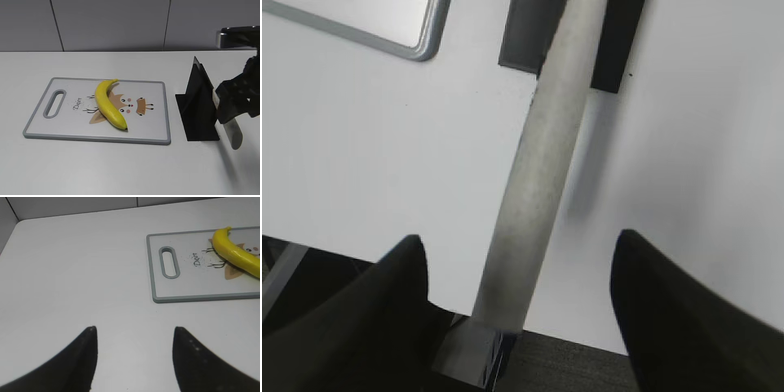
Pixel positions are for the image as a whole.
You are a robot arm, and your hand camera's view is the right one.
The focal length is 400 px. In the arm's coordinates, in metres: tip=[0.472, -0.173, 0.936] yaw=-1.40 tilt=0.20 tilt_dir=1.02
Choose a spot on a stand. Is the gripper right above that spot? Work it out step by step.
Stand: pixel (531, 32)
Going straight down, the gripper lands at: (522, 259)
Offset right in the image: about -0.013 m, after correcting for the viewing angle (in raw pixels, the point is right of the landing spot)
Offset up in the image: about 0.075 m
Image right, in the arm's axes = (cos(yaw), sin(yaw)) = (cos(-1.40), sin(-1.40)) = (0.170, -0.985)
Image up, in the arm's axes = (-sin(yaw), cos(yaw)) = (0.985, 0.170)
Move = offset right * image right + offset up * image up = -0.013 * (0.170, -0.985) + 0.075 * (0.985, 0.170) = (0.072, 0.026) m
Goal = tip + move = (0.472, -0.173) + (0.072, 0.026) = (0.544, -0.147) m
Length of the move = sqrt(0.072^2 + 0.026^2) = 0.077 m
Lined up (within 0.02 m)? 0.077 >= 0.02, so no
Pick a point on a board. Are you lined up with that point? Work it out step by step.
Board: pixel (416, 45)
Going straight down, the gripper lands at: (522, 259)
Offset right in the image: about -0.085 m
Offset up in the image: about 0.067 m
Image right, in the arm's axes = (cos(yaw), sin(yaw)) = (cos(-1.40), sin(-1.40)) = (0.170, -0.985)
Image up, in the arm's axes = (-sin(yaw), cos(yaw)) = (0.985, 0.170)
Move = offset right * image right + offset up * image up = -0.085 * (0.170, -0.985) + 0.067 * (0.985, 0.170) = (0.052, 0.095) m
Goal = tip + move = (0.472, -0.173) + (0.052, 0.095) = (0.524, -0.078) m
Length of the move = sqrt(0.052^2 + 0.095^2) = 0.108 m
Lined up (within 0.02 m)? 0.108 >= 0.02, so no
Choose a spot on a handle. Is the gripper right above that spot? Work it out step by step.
Handle: pixel (536, 175)
Going straight down, the gripper lands at: (522, 259)
Offset right in the image: about 0.005 m
Offset up in the image: about 0.027 m
Image right, in the arm's axes = (cos(yaw), sin(yaw)) = (cos(-1.40), sin(-1.40)) = (0.170, -0.985)
Image up, in the arm's axes = (-sin(yaw), cos(yaw)) = (0.985, 0.170)
Move = offset right * image right + offset up * image up = 0.005 * (0.170, -0.985) + 0.027 * (0.985, 0.170) = (0.027, 0.000) m
Goal = tip + move = (0.472, -0.173) + (0.027, 0.000) = (0.499, -0.173) m
Length of the move = sqrt(0.027^2 + 0.000^2) = 0.027 m
Lined up (within 0.02 m)? 0.027 >= 0.02, so no
